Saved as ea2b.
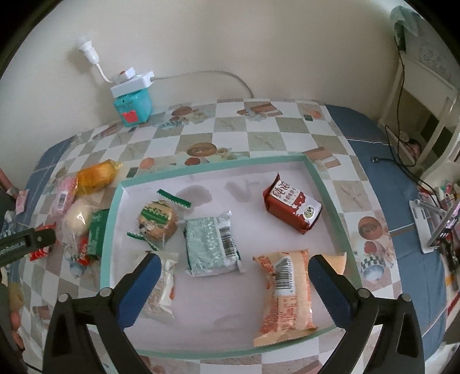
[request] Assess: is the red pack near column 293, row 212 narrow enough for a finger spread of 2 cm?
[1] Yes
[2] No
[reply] 2
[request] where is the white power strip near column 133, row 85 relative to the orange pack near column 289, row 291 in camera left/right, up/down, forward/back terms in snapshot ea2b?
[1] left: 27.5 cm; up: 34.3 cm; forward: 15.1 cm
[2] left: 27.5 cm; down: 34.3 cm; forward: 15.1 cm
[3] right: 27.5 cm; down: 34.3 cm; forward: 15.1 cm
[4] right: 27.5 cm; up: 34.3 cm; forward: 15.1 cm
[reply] 1
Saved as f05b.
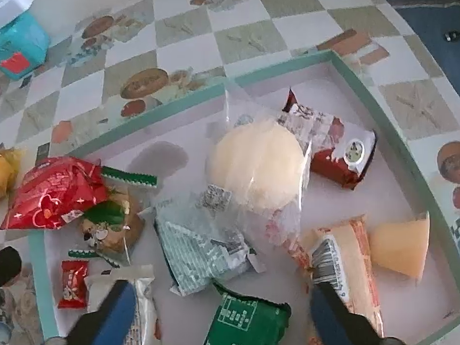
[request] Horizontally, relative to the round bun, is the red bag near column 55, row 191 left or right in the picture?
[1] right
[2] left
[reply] 2
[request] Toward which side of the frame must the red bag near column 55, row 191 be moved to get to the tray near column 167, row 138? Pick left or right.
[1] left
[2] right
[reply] 2
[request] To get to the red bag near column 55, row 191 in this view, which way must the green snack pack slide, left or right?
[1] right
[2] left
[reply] 2
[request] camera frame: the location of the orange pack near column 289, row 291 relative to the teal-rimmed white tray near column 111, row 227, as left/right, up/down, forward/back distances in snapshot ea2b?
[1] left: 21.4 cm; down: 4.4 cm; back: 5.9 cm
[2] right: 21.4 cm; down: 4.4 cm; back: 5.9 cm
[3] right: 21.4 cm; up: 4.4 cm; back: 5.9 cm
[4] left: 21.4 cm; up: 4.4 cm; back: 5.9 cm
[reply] 2
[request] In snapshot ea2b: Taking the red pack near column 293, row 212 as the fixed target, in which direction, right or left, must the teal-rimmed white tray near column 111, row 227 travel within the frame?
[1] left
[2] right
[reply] 2
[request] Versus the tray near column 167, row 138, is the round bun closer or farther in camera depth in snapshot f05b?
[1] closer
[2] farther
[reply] 1
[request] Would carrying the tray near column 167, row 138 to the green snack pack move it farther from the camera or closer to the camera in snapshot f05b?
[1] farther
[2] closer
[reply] 2
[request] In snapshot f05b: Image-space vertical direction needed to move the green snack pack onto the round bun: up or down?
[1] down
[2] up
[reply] 2
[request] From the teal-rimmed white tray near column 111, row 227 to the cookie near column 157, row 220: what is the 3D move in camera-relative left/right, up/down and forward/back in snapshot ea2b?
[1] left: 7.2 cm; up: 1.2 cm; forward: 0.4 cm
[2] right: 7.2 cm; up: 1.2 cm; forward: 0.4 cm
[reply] 2
